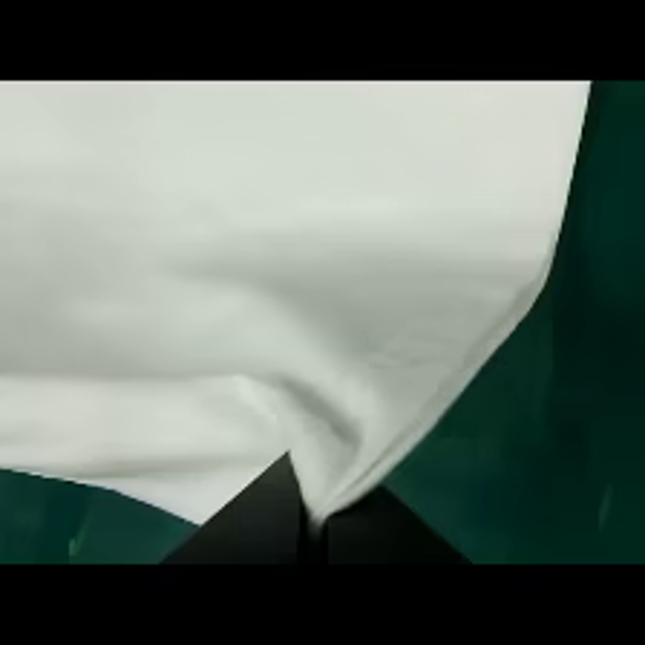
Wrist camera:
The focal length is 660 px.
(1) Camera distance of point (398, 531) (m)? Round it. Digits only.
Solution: 0.12
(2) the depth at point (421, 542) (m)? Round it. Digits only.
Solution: 0.11
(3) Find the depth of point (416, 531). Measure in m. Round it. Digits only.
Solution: 0.12
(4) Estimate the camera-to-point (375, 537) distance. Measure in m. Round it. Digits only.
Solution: 0.11
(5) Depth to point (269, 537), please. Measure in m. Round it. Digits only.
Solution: 0.11
